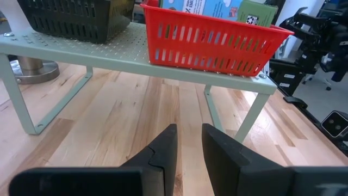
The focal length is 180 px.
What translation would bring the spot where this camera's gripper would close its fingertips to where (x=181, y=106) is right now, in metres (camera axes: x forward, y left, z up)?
(0.269, -0.003, 0.004)

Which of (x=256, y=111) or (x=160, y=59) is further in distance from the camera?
(x=256, y=111)

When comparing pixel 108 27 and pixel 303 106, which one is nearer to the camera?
pixel 108 27

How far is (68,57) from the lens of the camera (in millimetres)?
185

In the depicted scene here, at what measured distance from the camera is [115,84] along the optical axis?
0.41m

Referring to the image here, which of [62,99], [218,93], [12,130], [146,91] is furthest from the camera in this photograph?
[218,93]

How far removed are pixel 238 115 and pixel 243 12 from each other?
9.90 inches

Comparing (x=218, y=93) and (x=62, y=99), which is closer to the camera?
(x=62, y=99)

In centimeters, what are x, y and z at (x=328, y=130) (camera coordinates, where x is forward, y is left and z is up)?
(37.3, -32.8, -6.5)

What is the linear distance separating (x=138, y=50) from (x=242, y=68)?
12.9cm

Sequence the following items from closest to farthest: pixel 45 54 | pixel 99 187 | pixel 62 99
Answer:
pixel 99 187 < pixel 45 54 < pixel 62 99

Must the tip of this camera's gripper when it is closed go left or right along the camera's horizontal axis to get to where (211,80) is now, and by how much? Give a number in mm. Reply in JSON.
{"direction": "right", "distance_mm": 31}

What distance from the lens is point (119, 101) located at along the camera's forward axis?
360 millimetres

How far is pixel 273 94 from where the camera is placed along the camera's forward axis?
0.51 metres

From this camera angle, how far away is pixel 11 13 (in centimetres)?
30.0

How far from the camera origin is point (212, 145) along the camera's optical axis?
83mm

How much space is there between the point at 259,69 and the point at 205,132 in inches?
5.68

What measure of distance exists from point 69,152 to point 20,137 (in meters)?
0.07

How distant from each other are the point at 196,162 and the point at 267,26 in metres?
0.20

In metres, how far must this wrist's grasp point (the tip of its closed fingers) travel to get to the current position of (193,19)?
0.11

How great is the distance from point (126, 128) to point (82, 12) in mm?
180

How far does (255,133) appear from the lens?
347 millimetres

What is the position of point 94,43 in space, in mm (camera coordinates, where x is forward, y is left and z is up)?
(222, 102, 72)

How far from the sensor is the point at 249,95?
476mm

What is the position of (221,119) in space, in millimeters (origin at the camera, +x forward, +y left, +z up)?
(365, -95, -41)

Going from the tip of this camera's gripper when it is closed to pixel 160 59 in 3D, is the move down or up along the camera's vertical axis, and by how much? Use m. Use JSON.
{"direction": "up", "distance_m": 0.063}

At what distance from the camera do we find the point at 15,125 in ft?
0.86
